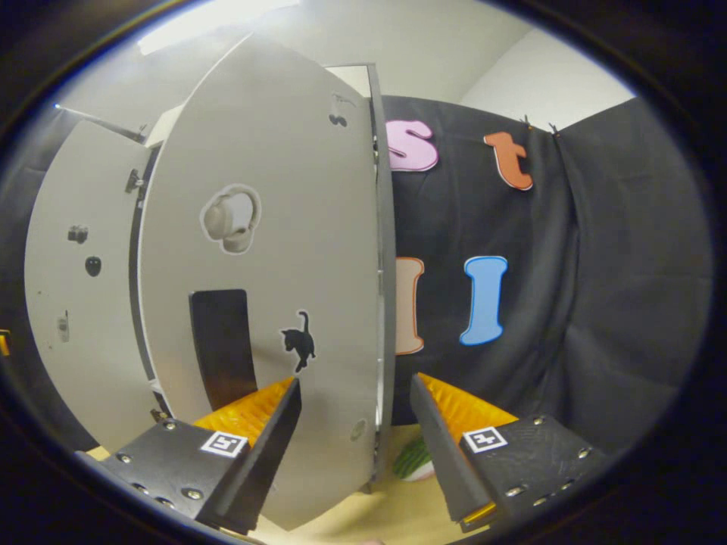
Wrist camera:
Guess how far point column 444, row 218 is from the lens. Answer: 0.670 metres
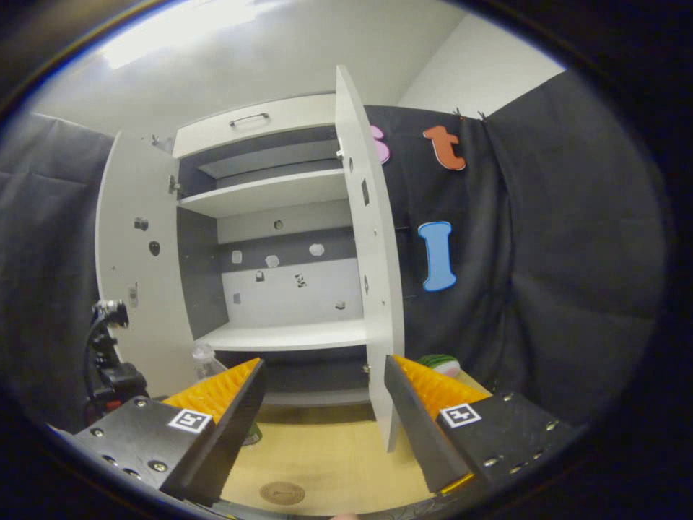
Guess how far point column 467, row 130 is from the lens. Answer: 0.898 metres
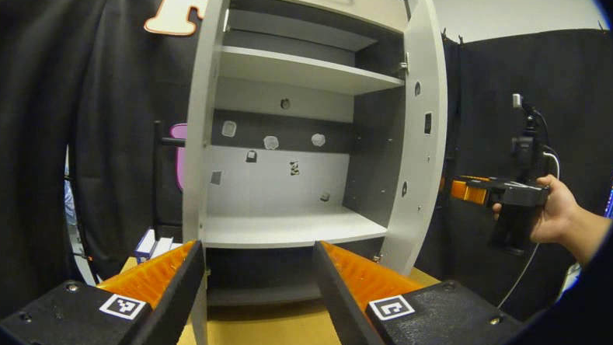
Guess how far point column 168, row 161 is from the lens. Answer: 0.689 metres
